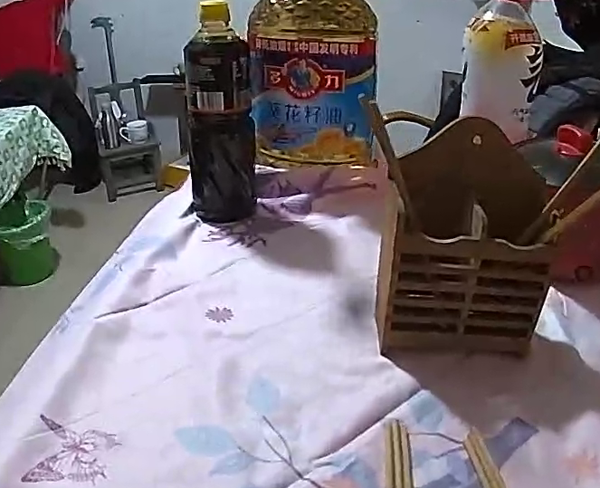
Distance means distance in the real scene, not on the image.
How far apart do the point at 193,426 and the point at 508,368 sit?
28.5cm

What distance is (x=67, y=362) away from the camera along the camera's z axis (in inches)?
17.42

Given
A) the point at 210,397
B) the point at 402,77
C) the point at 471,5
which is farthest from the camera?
the point at 402,77

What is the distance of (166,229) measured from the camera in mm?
657

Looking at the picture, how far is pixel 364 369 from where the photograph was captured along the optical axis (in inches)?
18.28

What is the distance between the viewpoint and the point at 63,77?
259.3cm

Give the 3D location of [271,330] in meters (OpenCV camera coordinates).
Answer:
(-0.026, 0.079, 0.505)

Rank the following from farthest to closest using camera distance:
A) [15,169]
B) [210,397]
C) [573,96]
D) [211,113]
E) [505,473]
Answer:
[15,169] > [573,96] > [211,113] > [210,397] > [505,473]

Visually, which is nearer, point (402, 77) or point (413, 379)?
point (413, 379)

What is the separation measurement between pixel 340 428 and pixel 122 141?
2.309 meters

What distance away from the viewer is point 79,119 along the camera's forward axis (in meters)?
2.442

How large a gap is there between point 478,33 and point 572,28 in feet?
2.950

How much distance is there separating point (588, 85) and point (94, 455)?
120.8 cm

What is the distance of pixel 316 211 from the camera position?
709 mm

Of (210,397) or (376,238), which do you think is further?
(376,238)

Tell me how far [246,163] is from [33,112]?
156.8cm

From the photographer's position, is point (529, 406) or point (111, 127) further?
point (111, 127)

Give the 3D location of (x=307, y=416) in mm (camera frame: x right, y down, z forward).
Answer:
(7, 132, 415)

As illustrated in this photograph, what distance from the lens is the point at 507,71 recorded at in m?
0.646

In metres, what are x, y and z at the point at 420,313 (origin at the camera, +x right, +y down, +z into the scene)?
(0.103, 0.056, 0.466)

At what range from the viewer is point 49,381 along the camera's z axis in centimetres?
42.0

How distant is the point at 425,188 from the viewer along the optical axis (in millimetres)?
464

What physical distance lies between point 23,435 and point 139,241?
0.299 meters
